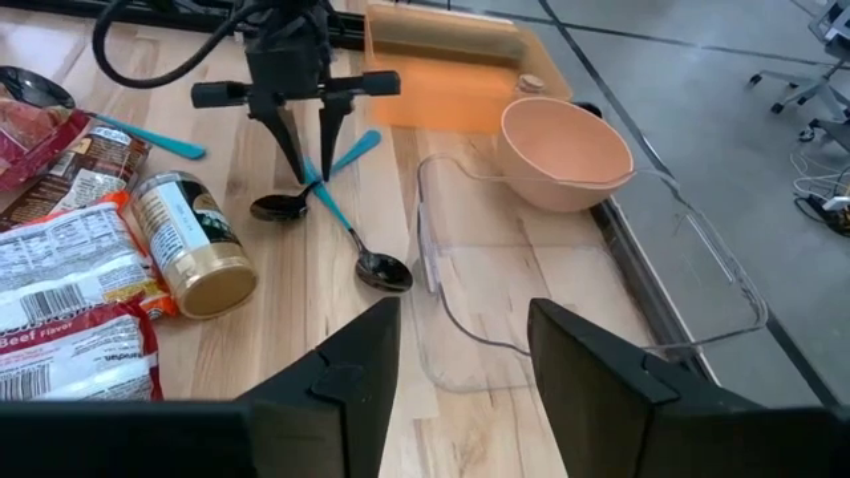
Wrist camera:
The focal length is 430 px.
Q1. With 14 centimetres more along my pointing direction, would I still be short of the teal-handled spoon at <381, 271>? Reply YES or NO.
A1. YES

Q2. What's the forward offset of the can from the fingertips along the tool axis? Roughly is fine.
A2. About 18 centimetres

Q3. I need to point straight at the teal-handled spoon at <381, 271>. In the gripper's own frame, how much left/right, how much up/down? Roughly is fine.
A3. 5 centimetres to the left, 10 centimetres down

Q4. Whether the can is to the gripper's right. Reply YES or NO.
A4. NO

